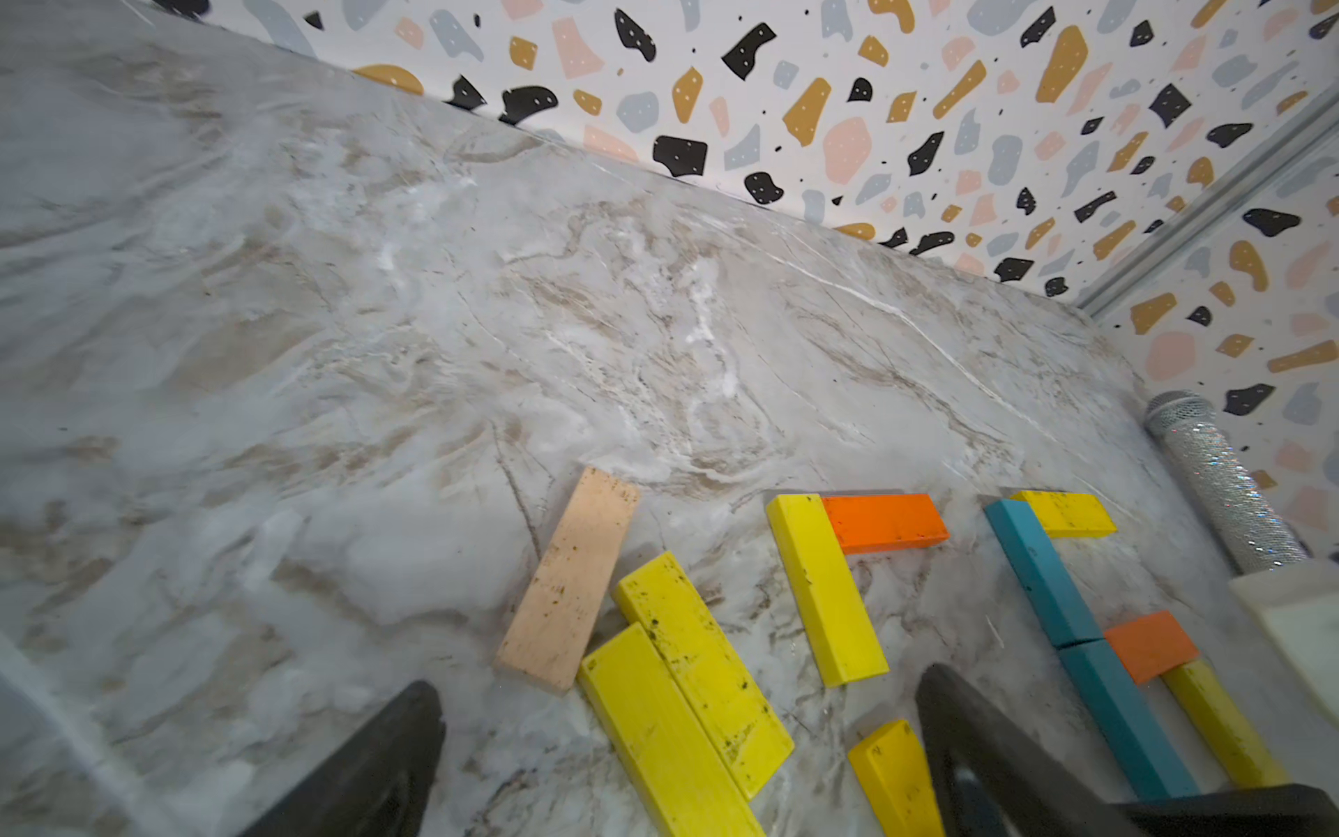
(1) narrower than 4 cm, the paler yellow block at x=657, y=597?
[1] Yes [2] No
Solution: 1
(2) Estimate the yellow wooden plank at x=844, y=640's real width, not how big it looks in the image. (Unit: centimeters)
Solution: 3.2 cm
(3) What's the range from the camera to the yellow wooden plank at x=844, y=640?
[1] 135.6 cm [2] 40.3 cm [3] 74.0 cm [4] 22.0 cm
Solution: 4
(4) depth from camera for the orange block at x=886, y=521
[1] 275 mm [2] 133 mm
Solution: 1
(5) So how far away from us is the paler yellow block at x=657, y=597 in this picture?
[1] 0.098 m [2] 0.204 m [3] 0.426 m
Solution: 2
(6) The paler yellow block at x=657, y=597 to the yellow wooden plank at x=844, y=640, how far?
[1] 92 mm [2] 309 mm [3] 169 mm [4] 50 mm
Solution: 1
